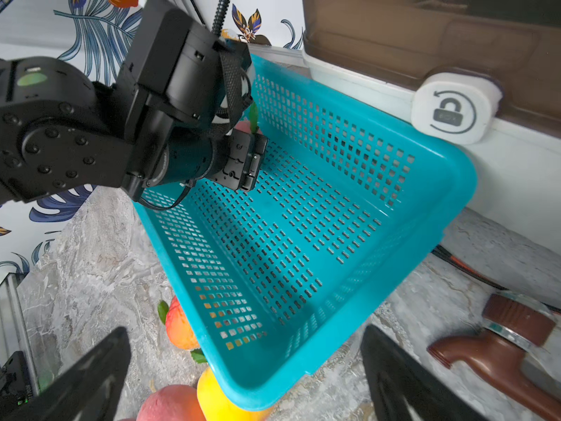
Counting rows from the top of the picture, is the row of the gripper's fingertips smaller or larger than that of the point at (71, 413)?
smaller
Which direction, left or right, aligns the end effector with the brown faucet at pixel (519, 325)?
right
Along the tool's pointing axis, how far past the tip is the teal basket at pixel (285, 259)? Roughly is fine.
approx. 190 mm
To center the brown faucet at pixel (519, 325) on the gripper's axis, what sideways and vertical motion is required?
right 214 mm, down 74 mm
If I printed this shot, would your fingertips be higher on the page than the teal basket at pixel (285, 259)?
no
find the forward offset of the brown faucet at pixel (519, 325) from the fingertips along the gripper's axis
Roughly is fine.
approx. 67 mm
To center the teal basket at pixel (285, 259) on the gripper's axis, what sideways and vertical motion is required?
right 47 mm, down 112 mm
